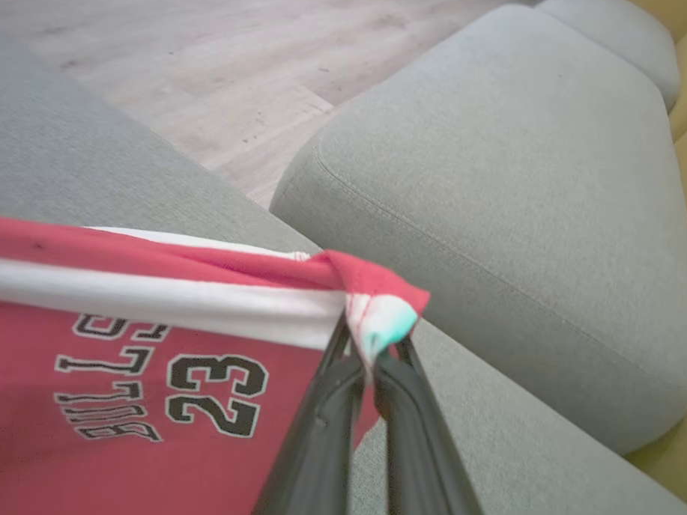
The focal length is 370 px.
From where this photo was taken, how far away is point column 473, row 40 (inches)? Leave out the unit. 28.9
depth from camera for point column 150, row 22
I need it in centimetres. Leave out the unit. 115.4
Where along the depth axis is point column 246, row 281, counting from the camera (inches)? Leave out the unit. 4.3
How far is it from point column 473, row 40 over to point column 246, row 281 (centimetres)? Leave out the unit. 81.3
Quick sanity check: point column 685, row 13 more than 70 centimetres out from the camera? Yes.
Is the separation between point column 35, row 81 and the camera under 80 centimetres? Yes.
